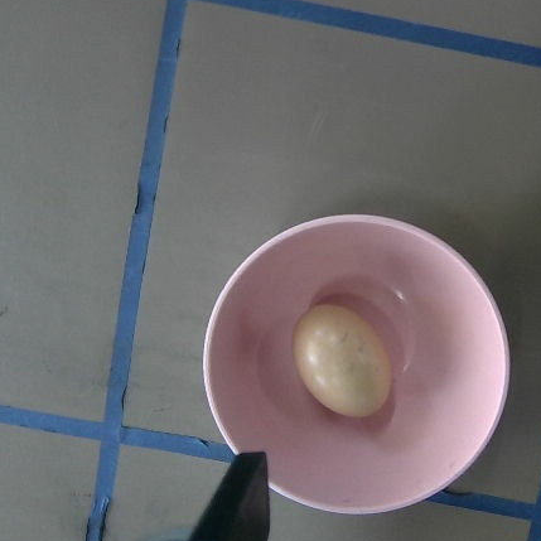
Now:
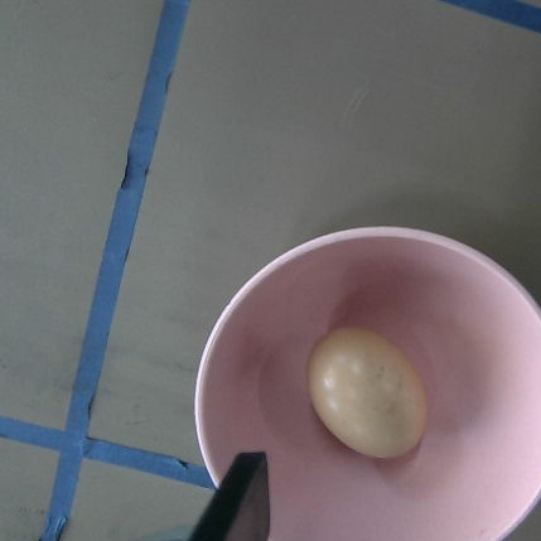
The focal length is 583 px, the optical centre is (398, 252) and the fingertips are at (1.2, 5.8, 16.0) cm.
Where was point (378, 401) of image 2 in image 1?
[351, 367]
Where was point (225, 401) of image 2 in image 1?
[230, 382]
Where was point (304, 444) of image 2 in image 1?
[300, 412]
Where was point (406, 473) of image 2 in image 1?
[385, 431]
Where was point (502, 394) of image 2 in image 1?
[460, 353]
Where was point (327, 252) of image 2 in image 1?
[298, 241]
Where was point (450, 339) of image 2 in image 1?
[412, 311]
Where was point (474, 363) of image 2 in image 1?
[434, 330]
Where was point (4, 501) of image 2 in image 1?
[57, 487]
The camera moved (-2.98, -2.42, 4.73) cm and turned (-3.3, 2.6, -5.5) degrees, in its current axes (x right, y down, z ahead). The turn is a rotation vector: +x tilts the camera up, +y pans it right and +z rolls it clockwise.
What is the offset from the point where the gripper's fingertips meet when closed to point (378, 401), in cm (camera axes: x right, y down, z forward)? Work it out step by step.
Match in image 1: (351, 367)
Lens distortion: small
With the camera's turn undone = (351, 367) rotated by (3.3, -2.6, 5.5) degrees = (316, 327)
Shift in y = 327 - 401 = -74 px
Pixels from centre = 327 - 252 = 75 px
Depth = (focal length · move down - pixels from centre · move ahead) / shift = (583 · (-2.42) - 75 · 4.73) / (-74) = (-1410.86 - 354.75) / (-74) = -1765.61 / (-74) = 23.9 cm
Right of the camera = (x - centre x) · depth / focal length = (378 - 398) · 23.9 / 583 = -0.8 cm
Down from the camera = (y - centre y) · depth / focal length = (401 - 252) · 23.9 / 583 = 6.1 cm
From the fingertips = (right, down, depth) - fingertips = (-0.8, 6.1, 23.9) - (1.2, 5.8, 16.0) = (-2.0, 0.3, 7.9) cm
Is that point where the fingertips would close? no
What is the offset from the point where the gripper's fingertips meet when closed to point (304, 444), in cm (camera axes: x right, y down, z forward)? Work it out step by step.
Match in image 1: (300, 412)
Lens distortion: small
With the camera's turn undone = (300, 412) rotated by (3.3, -2.6, 5.5) degrees = (261, 366)
Shift in y = 366 - 444 = -78 px
Pixels from centre = 366 - 252 = 114 px
Depth = (focal length · move down - pixels from centre · move ahead) / shift = (583 · (-2.42) - 114 · 4.73) / (-78) = (-1410.86 - 539.22) / (-78) = -1950.08 / (-78) = 25.0 cm
Right of the camera = (x - centre x) · depth / focal length = (304 - 398) · 25.0 / 583 = -4.0 cm
Down from the camera = (y - centre y) · depth / focal length = (444 - 252) · 25.0 / 583 = 8.2 cm
From the fingertips = (right, down, depth) - fingertips = (-4.0, 8.2, 25.0) - (1.2, 5.8, 16.0) = (-5.2, 2.4, 9.0) cm
Is that point where the fingertips would close? no
